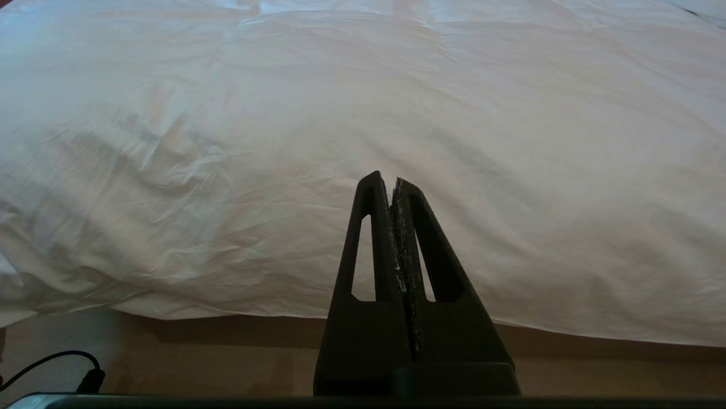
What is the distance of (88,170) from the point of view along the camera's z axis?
0.380 meters

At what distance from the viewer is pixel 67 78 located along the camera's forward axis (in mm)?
416

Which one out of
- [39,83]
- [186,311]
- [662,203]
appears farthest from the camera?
[186,311]

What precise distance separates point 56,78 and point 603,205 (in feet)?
2.010

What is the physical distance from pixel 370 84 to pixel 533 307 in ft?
1.051

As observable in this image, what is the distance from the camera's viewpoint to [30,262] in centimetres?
40.8

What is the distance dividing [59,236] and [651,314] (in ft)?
2.175

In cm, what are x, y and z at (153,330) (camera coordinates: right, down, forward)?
(-46.4, 27.5, 81.1)

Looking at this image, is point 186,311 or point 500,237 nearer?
point 500,237

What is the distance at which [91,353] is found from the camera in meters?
0.772

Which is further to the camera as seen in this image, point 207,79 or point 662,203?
point 207,79

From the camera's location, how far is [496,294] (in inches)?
16.14

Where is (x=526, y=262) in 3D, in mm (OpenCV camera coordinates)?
(171, 58, 386)

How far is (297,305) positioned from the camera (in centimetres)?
46.1

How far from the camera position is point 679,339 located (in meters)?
0.455

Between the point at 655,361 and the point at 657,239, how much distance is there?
0.641m

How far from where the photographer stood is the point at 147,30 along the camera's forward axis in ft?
1.681

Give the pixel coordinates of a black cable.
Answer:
(92,379)
